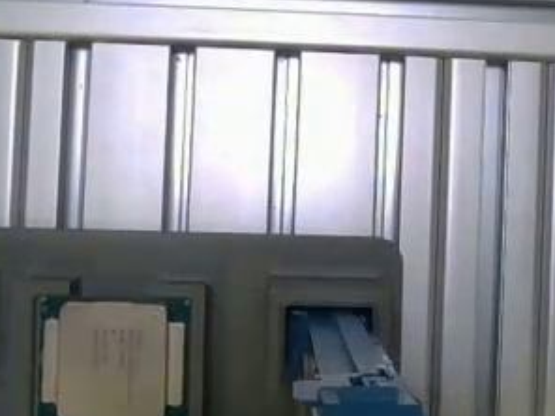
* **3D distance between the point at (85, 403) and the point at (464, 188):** 6.2 inches
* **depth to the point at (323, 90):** 11.1 inches
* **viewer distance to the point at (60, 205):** 11.1 inches
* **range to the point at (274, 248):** 10.8 inches
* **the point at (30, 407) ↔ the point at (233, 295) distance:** 3.2 inches
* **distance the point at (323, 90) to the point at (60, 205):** 4.3 inches
